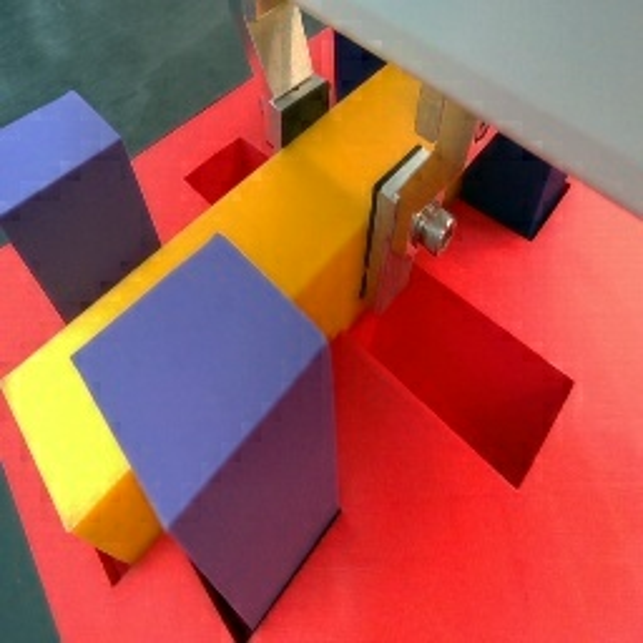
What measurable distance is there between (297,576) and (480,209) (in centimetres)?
12.0

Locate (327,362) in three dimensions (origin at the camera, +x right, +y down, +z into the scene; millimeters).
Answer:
(2, 5, 63)

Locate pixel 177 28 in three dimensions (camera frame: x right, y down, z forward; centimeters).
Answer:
(-10.6, -17.1, 30.1)

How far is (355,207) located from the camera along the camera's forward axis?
0.12 meters

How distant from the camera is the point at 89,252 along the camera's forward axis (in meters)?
0.10

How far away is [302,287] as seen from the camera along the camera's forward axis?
0.10 metres

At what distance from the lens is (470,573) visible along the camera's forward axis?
92 mm

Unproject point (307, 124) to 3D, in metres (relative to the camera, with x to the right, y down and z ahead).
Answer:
(-0.002, -0.051, 0.134)

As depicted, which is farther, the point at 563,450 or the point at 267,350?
the point at 563,450

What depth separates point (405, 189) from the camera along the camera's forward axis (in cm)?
10.4

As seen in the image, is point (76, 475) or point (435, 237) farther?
point (435, 237)

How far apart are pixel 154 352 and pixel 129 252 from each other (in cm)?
5.8

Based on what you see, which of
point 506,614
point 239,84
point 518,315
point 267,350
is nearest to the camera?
point 267,350

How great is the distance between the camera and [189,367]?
6.0 centimetres

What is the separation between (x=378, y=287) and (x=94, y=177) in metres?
0.08

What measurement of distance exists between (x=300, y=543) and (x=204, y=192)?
0.482 ft

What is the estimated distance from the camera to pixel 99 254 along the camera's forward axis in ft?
0.34

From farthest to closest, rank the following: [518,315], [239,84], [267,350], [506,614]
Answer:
1. [239,84]
2. [518,315]
3. [506,614]
4. [267,350]

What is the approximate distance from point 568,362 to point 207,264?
0.11m

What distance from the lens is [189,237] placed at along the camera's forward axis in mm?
111

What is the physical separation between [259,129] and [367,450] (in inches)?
5.53

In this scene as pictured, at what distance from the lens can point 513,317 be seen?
5.01 inches

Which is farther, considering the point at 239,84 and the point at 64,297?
the point at 239,84
